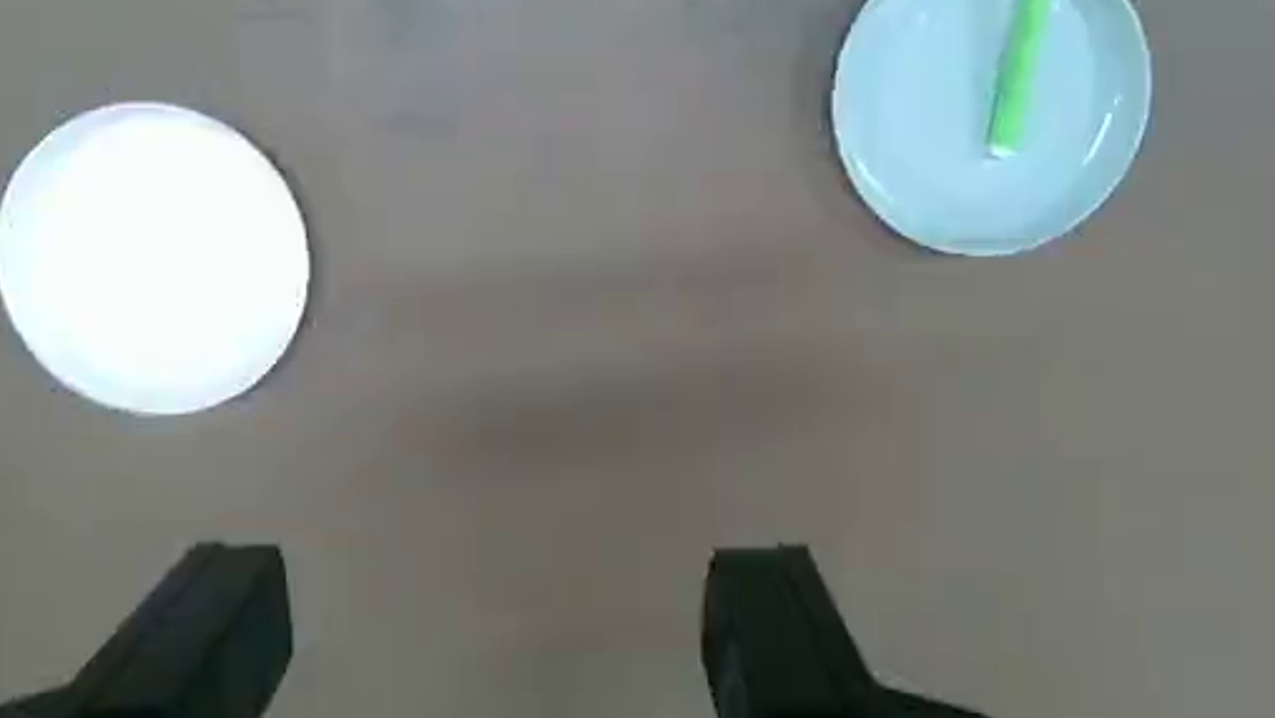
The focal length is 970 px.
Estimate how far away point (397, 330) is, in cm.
58.8
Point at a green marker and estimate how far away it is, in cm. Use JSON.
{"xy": [1025, 43], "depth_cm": 55.0}
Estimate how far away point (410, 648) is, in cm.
61.5
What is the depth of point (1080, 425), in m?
0.601
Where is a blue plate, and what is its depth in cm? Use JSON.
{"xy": [922, 141], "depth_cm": 57.0}
